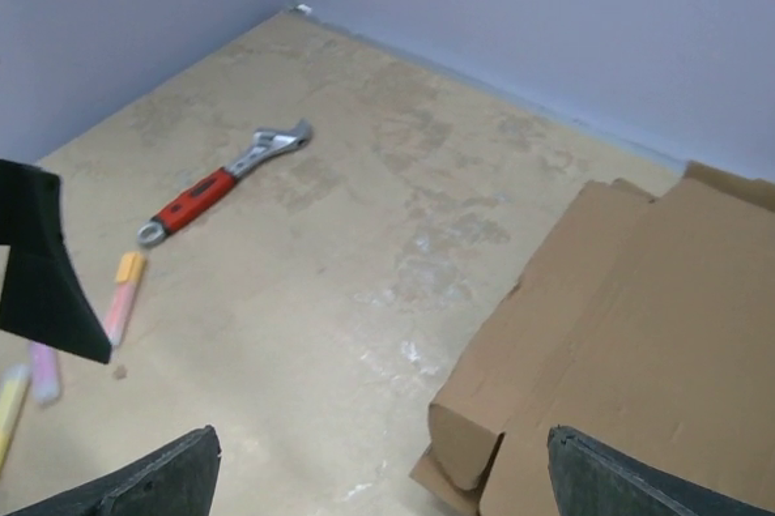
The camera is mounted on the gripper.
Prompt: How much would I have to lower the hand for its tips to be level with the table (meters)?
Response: 0.310 m

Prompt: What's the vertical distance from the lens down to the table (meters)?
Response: 0.445 m

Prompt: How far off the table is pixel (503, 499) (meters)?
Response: 0.070 m

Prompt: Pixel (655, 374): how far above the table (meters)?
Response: 0.069 m

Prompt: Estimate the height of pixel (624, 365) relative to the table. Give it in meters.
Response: 0.070 m

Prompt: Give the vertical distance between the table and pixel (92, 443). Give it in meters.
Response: 0.000 m

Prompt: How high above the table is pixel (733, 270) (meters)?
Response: 0.068 m

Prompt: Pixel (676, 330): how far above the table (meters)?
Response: 0.069 m

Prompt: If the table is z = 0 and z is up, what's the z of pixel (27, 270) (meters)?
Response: 0.220 m

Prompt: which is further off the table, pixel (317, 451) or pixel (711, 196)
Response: pixel (711, 196)

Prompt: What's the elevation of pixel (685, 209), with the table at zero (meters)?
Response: 0.072 m

